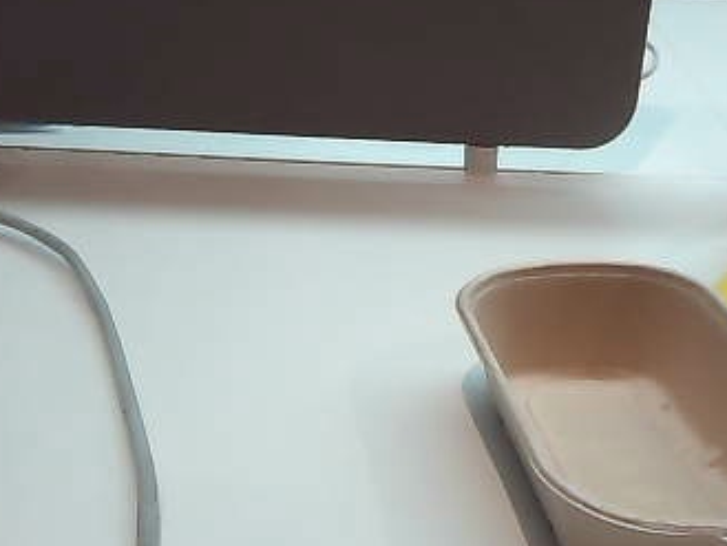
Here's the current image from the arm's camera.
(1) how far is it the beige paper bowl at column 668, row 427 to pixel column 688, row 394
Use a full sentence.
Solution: The vector from the beige paper bowl at column 668, row 427 to pixel column 688, row 394 has a length of 1.9 centimeters.
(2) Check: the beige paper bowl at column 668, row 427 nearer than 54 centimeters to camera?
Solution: Yes.
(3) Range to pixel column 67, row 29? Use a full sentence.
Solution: The camera depth at pixel column 67, row 29 is 65.8 centimeters.
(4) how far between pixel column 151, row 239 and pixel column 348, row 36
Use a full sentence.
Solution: Going straight from pixel column 151, row 239 to pixel column 348, row 36 covers 17.3 centimeters.
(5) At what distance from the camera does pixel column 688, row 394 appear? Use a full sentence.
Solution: The distance from the camera to pixel column 688, row 394 comes out to 42.2 centimeters.
